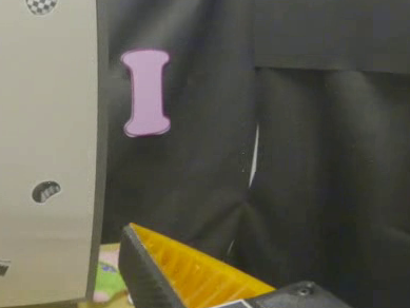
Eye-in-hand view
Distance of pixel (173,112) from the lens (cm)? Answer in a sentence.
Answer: The camera is 120 centimeters from pixel (173,112).
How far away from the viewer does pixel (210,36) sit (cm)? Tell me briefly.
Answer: 121 centimeters.
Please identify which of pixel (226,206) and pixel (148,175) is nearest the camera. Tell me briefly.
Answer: pixel (148,175)
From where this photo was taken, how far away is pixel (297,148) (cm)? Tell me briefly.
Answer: About 124 centimeters.
